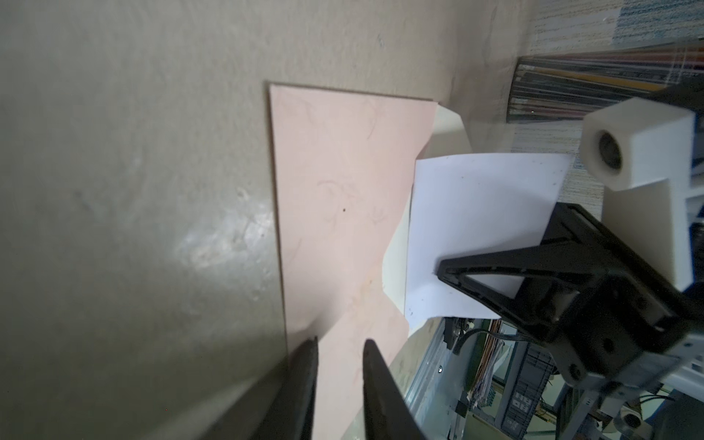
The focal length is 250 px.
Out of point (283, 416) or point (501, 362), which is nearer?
point (283, 416)

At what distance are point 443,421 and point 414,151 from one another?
556mm

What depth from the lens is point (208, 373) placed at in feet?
0.21

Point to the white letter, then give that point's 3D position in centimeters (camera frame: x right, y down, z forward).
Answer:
[476,205], at (8.2, -0.4, 14.6)

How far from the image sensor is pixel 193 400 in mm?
63

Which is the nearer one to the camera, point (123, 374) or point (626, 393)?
point (123, 374)

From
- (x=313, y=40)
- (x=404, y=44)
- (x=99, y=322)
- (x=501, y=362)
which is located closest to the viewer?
(x=99, y=322)

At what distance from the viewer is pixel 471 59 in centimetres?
17.6

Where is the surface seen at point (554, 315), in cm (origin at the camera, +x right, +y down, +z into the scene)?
(13.5, 6.0, 15.3)

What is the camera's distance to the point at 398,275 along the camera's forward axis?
15.2 cm

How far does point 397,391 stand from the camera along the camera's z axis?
6.8cm

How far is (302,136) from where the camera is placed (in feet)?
0.23

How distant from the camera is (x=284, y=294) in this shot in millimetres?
80

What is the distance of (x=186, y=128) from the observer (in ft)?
0.16

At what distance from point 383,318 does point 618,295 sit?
0.13 metres

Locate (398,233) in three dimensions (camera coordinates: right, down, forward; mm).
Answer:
(33, 11, 137)

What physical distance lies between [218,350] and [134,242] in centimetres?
3.5

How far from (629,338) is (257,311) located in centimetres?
18.7
